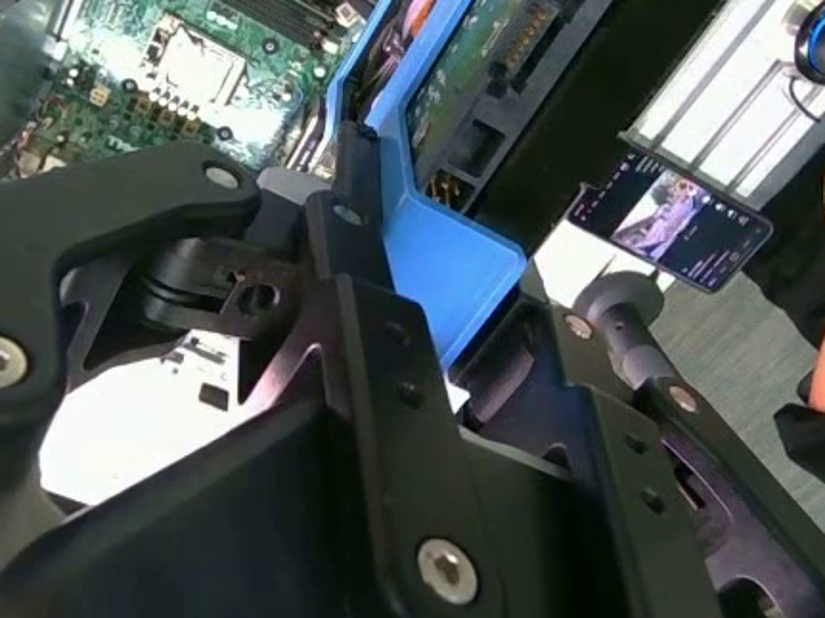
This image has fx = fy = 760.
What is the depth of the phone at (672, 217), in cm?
61.8
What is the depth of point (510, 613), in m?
0.071
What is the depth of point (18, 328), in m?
0.071
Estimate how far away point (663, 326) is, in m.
1.697
